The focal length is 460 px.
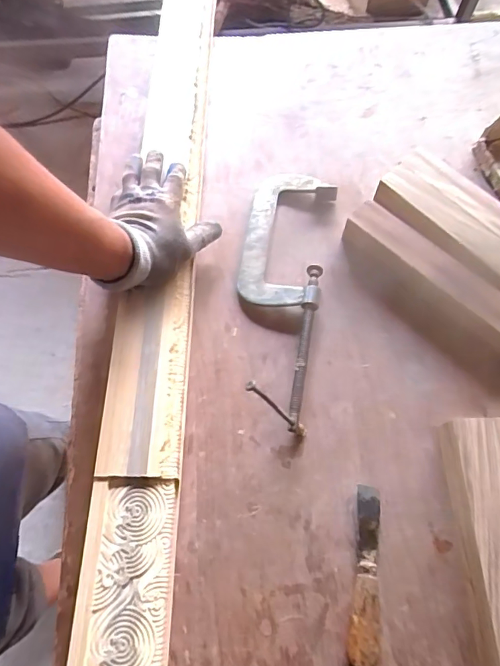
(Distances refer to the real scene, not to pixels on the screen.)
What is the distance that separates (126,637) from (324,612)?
18.2 centimetres

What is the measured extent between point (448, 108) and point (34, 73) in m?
1.641

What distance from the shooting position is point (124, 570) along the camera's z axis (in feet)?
1.367

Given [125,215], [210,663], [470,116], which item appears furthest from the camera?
[470,116]

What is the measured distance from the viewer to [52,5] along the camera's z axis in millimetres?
1674

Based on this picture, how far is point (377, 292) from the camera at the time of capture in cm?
57.3

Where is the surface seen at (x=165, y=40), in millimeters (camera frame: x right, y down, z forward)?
(-134, -461, 716)

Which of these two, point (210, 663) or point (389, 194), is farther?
point (389, 194)

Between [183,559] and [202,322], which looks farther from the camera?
[202,322]

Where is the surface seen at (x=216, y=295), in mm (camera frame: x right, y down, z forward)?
(-41, -46, 564)

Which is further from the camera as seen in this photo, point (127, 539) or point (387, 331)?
point (387, 331)

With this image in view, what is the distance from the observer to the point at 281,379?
522 mm

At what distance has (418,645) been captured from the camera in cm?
42.7

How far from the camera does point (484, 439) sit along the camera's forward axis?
1.498 feet

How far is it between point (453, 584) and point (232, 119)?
2.242 ft

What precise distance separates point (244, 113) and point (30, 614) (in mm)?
878

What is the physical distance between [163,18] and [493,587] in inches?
34.58

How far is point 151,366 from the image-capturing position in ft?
1.604

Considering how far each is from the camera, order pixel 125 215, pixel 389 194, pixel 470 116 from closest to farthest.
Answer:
1. pixel 125 215
2. pixel 389 194
3. pixel 470 116

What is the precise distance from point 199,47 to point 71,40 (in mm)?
1255

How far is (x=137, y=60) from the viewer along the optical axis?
71.0 centimetres

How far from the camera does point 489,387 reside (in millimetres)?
522

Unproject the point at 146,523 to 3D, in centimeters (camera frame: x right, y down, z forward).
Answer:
(-9.8, 18.0, 43.4)
